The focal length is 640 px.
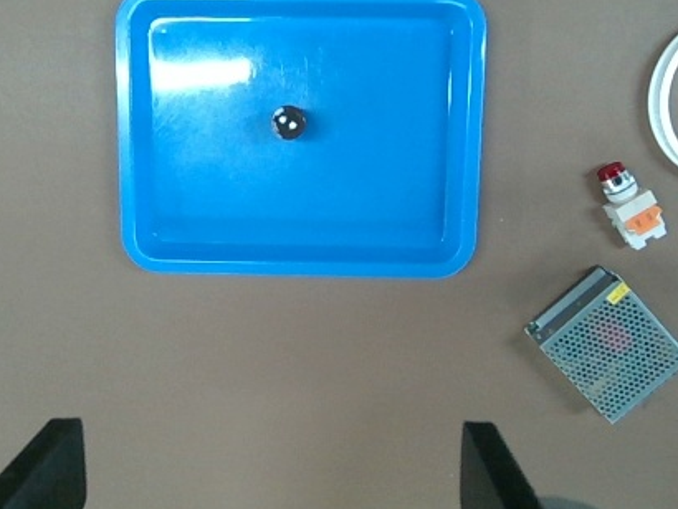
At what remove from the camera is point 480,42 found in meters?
0.57

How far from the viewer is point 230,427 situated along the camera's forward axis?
2.202 ft

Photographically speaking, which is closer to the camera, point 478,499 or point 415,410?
point 478,499

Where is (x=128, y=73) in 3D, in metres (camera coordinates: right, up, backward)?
(-0.193, 0.166, -0.568)

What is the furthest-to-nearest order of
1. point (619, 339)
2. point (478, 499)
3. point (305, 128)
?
1. point (619, 339)
2. point (305, 128)
3. point (478, 499)

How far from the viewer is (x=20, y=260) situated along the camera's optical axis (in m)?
0.63

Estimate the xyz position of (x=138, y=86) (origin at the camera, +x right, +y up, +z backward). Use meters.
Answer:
(-0.187, 0.156, -0.579)

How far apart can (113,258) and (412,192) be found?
303 millimetres

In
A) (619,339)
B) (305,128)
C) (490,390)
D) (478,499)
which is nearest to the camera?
(478,499)

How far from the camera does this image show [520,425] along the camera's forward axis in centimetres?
67.8

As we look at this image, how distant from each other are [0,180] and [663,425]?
71.5cm

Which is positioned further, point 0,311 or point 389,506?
point 389,506

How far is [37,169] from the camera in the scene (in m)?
0.61

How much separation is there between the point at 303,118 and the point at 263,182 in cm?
8.0

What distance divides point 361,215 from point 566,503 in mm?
377

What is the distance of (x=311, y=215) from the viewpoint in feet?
2.05

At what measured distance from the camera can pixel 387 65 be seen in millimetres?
597

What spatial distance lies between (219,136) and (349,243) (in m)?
0.16

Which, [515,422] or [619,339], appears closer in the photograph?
[619,339]

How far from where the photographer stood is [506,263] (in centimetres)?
64.1

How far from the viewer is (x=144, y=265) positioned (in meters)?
0.61

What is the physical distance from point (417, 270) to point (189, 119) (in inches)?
10.26

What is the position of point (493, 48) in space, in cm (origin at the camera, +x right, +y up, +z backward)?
(14.5, 19.4, -59.6)
